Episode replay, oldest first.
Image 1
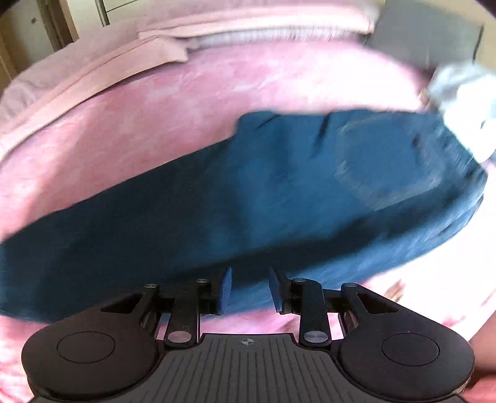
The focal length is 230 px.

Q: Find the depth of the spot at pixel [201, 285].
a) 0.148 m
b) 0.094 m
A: b)
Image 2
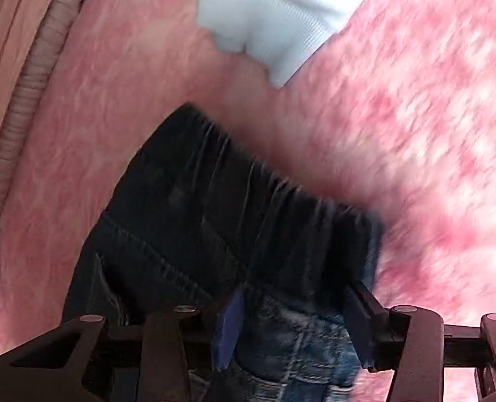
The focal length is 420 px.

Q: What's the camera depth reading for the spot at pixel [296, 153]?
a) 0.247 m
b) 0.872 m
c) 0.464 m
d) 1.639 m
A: a)
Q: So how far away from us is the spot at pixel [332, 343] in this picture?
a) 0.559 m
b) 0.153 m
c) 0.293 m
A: b)
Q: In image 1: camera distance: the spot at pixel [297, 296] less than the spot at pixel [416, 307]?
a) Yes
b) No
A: a)
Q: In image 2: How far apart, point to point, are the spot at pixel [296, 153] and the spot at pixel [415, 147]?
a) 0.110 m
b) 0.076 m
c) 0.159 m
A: b)
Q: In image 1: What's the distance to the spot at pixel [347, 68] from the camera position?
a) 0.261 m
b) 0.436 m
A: b)
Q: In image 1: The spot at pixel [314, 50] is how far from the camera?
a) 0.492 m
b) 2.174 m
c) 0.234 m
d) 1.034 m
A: a)
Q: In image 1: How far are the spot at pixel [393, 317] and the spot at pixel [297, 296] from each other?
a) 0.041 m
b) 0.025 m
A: a)
